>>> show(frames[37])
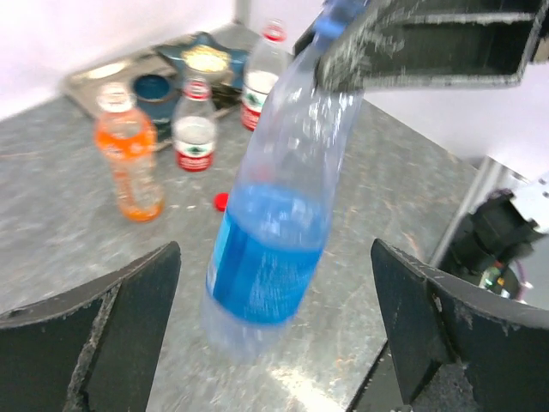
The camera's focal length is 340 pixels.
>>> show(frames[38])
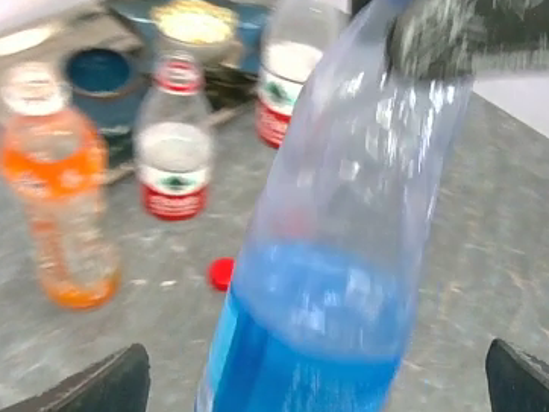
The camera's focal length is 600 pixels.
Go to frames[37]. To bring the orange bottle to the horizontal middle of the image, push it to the right.
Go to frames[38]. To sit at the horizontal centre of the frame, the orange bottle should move right.
